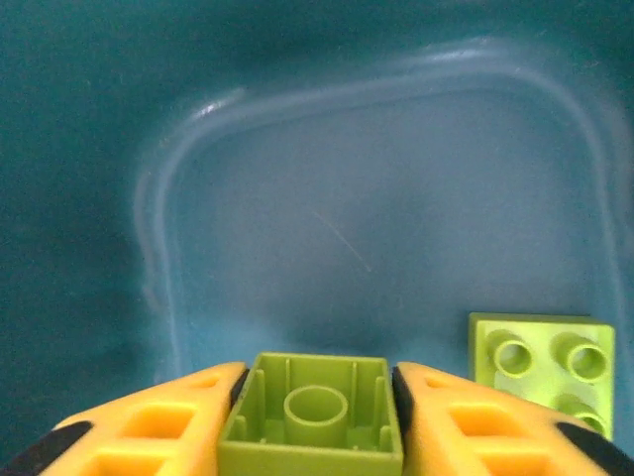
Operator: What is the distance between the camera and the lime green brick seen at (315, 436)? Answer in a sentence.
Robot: From the viewpoint of this photo, the lime green brick seen at (315, 436) is 2.9 inches away.
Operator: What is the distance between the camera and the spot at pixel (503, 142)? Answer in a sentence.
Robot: From the viewpoint of this photo, the spot at pixel (503, 142) is 4.0 inches away.
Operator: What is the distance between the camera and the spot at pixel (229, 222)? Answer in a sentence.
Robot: From the viewpoint of this photo, the spot at pixel (229, 222) is 4.6 inches away.
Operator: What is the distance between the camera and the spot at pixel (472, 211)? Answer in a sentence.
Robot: From the viewpoint of this photo, the spot at pixel (472, 211) is 4.1 inches away.
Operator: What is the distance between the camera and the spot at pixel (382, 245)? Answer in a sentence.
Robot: From the viewpoint of this photo, the spot at pixel (382, 245) is 4.3 inches away.
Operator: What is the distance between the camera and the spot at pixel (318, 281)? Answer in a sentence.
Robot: From the viewpoint of this photo, the spot at pixel (318, 281) is 4.5 inches away.
